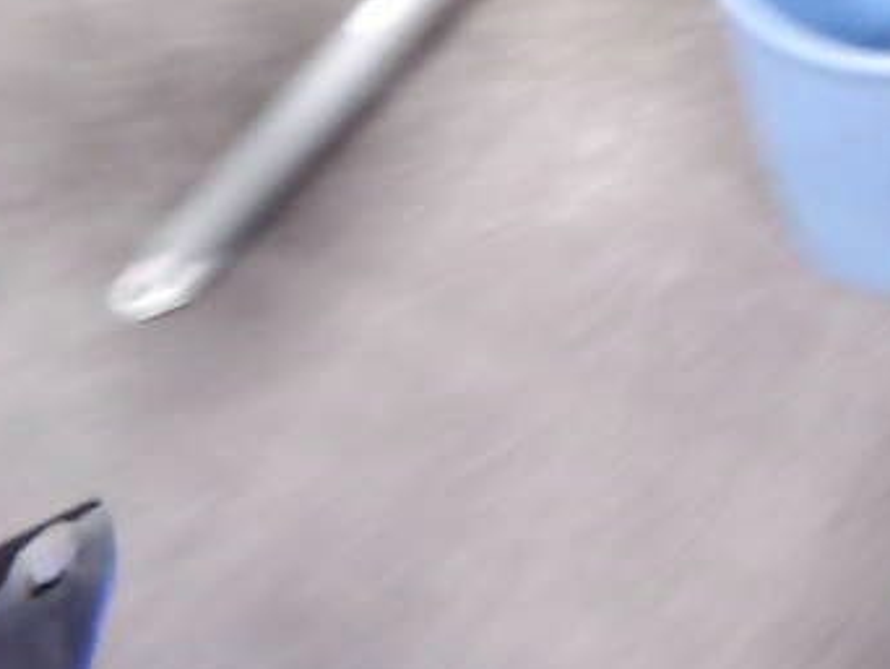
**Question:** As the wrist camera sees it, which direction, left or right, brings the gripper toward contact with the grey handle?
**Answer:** left

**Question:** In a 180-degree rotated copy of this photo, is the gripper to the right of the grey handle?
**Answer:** no

